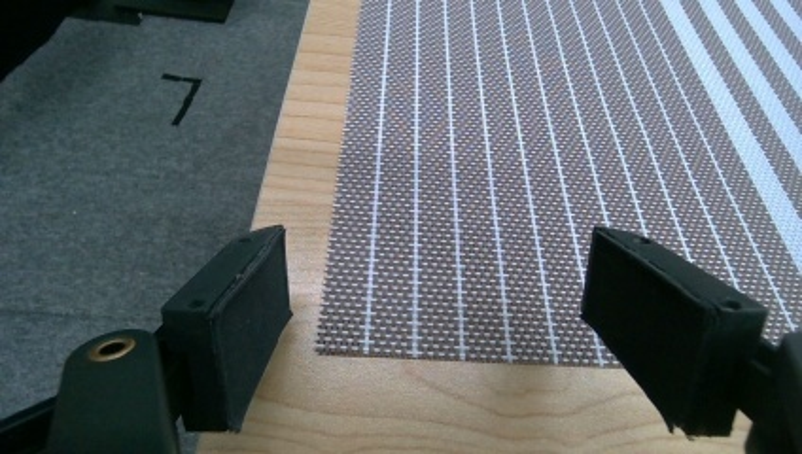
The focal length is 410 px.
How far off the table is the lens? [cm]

10.9

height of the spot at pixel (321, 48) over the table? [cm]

0.0

